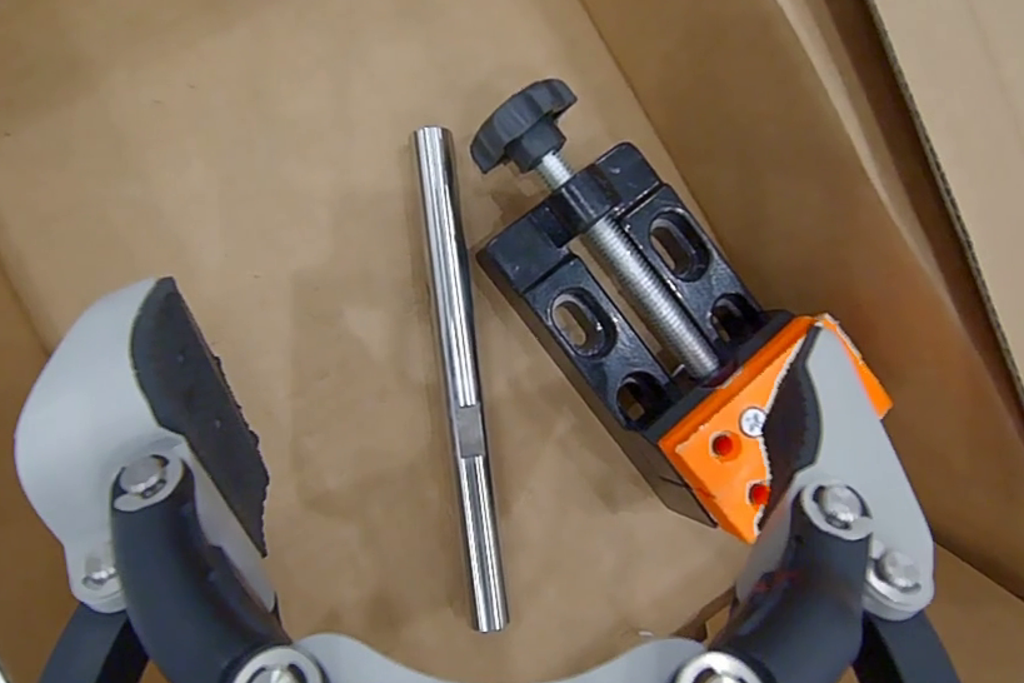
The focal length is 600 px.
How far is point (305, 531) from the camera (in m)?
0.17
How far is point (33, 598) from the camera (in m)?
0.12
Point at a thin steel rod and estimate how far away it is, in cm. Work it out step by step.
Location: (458, 364)
Edge pixels: (431, 127), (494, 632)
Apparent size = sqrt((494 - 431)**2 + (632 - 127)**2) = 509 px
Actual size ~ 15.2 cm
Depth = focal length * actual size / apparent size = 600 * 15.2 / 509 = 17.9 cm
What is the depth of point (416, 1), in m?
0.20
